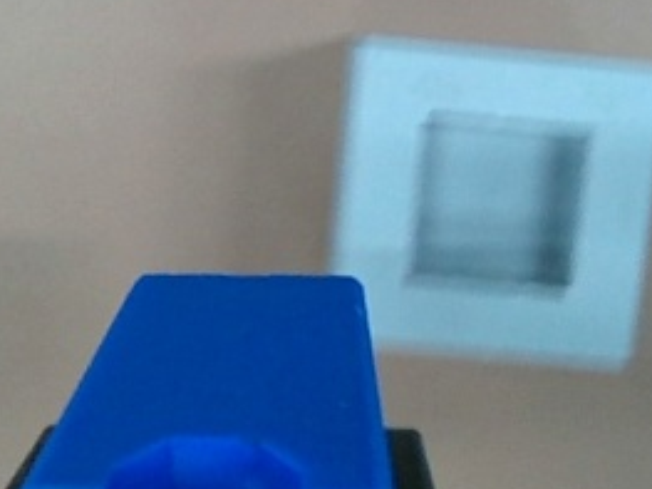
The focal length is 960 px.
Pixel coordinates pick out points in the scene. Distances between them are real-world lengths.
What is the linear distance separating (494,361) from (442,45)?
12.3 centimetres

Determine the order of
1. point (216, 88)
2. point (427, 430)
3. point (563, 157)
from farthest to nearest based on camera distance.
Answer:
point (427, 430), point (216, 88), point (563, 157)

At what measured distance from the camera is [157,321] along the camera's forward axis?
16.9 cm

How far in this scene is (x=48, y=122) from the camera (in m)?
0.349

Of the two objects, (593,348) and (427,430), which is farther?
(427,430)

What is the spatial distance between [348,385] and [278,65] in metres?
0.218

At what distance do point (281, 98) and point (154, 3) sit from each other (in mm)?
58

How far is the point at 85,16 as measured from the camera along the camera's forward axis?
0.340 m

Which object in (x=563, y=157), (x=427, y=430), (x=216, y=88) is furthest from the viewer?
(x=427, y=430)

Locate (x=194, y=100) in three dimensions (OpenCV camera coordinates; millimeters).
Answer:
(-49, -54, 349)

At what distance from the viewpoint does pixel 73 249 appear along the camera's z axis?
36.1 cm

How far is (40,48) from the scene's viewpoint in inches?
13.48

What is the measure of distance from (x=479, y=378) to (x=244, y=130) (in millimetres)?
132

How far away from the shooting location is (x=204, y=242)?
362 mm

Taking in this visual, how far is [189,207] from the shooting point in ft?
1.176

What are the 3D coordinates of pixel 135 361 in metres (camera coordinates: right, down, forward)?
(-0.030, 0.018, 0.153)

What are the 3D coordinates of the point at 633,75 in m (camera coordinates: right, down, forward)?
(0.088, -0.049, 0.274)

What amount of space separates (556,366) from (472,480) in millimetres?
56

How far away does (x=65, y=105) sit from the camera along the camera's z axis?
1.141 feet

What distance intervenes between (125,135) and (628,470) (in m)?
0.235

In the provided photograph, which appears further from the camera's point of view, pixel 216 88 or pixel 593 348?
pixel 216 88

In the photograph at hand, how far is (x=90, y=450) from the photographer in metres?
0.127
